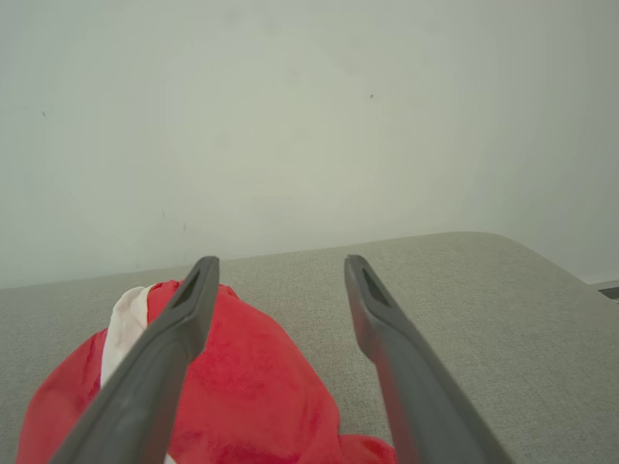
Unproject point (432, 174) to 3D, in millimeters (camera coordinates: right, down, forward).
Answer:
(233, -108, 611)

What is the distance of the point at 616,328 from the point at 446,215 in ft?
1.236

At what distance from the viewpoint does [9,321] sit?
0.348 metres

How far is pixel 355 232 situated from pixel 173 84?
42.1 centimetres

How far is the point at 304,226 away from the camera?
24.62 inches

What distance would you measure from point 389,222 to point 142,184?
474 mm

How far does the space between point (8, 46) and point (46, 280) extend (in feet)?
1.415

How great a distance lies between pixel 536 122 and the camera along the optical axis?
0.596m

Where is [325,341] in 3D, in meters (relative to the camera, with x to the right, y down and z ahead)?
(0.014, 0.098, 0.285)

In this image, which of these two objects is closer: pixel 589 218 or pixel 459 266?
pixel 459 266

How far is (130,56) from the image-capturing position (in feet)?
1.558

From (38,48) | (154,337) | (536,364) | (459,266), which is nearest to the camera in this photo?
(154,337)

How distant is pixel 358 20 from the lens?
496mm

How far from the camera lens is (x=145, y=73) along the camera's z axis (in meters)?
0.486

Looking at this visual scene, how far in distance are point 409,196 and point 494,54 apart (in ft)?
0.902

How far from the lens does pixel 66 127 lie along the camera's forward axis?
0.502 m

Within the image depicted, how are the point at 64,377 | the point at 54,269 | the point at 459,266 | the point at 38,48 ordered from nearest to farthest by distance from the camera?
1. the point at 64,377
2. the point at 459,266
3. the point at 38,48
4. the point at 54,269

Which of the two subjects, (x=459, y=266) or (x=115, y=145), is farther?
(x=115, y=145)

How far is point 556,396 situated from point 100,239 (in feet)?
2.269

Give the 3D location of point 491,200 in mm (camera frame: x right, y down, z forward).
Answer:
(362, -63, 649)

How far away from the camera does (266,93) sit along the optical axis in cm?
52.1

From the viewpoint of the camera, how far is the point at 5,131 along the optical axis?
493mm

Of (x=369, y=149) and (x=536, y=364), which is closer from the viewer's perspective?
(x=536, y=364)
